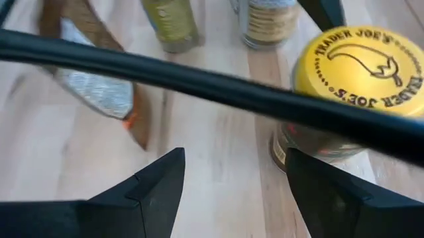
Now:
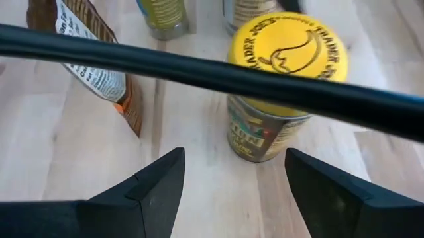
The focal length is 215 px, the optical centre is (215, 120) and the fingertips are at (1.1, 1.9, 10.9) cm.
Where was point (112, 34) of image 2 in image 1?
[120, 47]
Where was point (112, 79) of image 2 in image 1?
[119, 95]
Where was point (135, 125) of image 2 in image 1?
[141, 139]
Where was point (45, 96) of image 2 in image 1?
[59, 107]
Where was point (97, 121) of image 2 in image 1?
[106, 134]
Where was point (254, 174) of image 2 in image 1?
[260, 193]
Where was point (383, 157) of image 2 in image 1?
[400, 182]
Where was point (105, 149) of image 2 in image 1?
[111, 162]
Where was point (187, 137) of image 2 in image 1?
[194, 152]
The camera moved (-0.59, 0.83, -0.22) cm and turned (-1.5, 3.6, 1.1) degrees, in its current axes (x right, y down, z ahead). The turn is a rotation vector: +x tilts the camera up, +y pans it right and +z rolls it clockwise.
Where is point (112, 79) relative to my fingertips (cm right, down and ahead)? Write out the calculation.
In image 1: (119, 95)
Lens distortion: small
Corrected for the turn = (119, 95) rotated by (1.5, -3.6, -1.1) degrees = (101, 90)
Disparity in x = 101 - 112 = -11 px
Pixels from centre = 101 - 215 = -114 px
Depth = (focal length * move right - pixels from centre * move ahead) / disparity = (215 * (-0.59) - (-114) * (-0.22)) / (-11) = (-126.85 - 25.08) / (-11) = -151.93 / (-11) = 13.8 cm
Right of the camera = (x - centre x) * depth / focal length = (112 - 215) * 13.8 / 215 = -6.6 cm
Down from the camera = (y - centre y) * depth / focal length = (79 - 120) * 13.8 / 215 = -2.6 cm
Offset = (right, down, depth) - fingertips = (-6.6, -2.6, 13.8) - (1.1, 1.9, 10.9) = (-7.7, -4.5, 2.9) cm
Is that point where the fingertips would close? no
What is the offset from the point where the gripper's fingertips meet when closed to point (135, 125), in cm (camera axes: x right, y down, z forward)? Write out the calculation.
In image 1: (141, 139)
Lens distortion: small
Corrected for the turn = (141, 139) rotated by (1.5, -3.6, -1.1) degrees = (126, 135)
Disparity in y = 135 - 125 = 10 px
Pixels from centre = 135 - 120 = 15 px
Depth = (focal length * move down - pixels from centre * move ahead) / disparity = (215 * 0.83 - 15 * (-0.22)) / 10 = (178.45 - (-3.3)) / 10 = 181.75 / 10 = 18.2 cm
Right of the camera = (x - centre x) * depth / focal length = (135 - 215) * 18.2 / 215 = -6.8 cm
Down from the camera = (y - centre y) * depth / focal length = (125 - 120) * 18.2 / 215 = 0.4 cm
Offset = (right, down, depth) - fingertips = (-6.8, 0.4, 18.2) - (1.1, 1.9, 10.9) = (-7.9, -1.5, 7.3) cm
Is that point where the fingertips would close? no
